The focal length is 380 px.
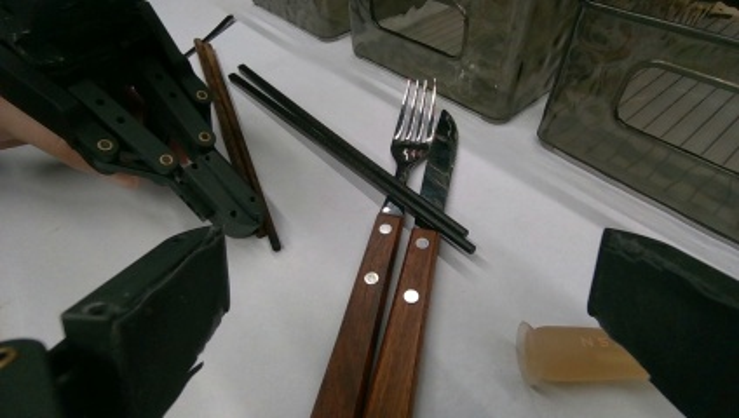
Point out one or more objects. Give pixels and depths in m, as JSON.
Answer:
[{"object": "table", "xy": [523, 227], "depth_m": 0.180}, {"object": "brown wooden chopstick", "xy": [229, 122], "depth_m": 0.252}]

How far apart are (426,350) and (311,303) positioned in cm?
5.1

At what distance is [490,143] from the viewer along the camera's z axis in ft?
0.728

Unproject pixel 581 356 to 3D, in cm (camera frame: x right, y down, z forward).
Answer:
(7.0, 4.9, 12.5)

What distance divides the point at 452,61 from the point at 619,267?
0.601 feet

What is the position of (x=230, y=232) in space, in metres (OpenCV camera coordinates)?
(-0.065, 0.011, 0.179)

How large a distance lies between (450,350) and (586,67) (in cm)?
14.2

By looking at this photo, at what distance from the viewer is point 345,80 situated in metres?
0.282

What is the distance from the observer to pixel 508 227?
0.180 m

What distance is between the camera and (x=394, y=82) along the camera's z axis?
0.275 meters

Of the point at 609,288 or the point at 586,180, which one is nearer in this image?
the point at 609,288

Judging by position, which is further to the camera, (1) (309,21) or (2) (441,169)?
(1) (309,21)

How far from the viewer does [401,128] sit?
0.231 m

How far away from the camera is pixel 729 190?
0.506ft

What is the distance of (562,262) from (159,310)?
0.157m

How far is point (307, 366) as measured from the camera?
0.143 metres

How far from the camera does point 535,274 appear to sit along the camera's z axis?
0.162 metres

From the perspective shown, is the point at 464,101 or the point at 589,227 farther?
the point at 464,101
